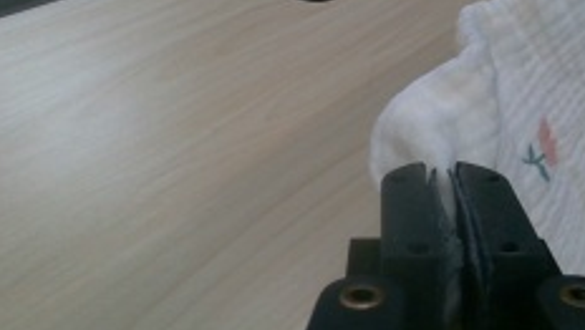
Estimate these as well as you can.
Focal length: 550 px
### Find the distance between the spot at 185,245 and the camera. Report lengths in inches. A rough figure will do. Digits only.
10

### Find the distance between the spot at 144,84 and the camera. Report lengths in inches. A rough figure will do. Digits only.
13

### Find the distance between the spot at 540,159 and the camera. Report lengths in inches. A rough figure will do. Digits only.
7

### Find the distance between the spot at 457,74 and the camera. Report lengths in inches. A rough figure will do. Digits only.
5

